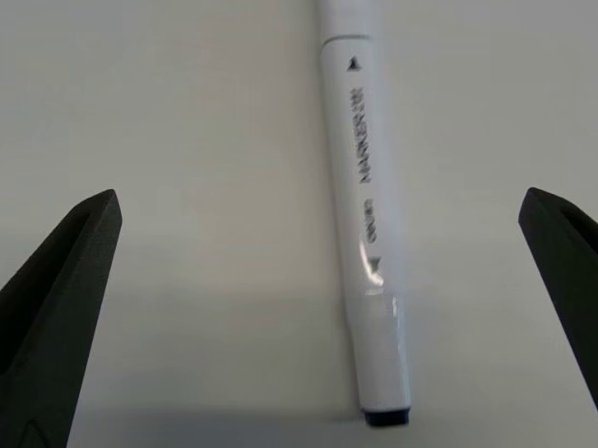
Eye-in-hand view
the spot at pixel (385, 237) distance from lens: 0.169 m
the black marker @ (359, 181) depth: 0.172 m
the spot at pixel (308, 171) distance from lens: 0.183 m
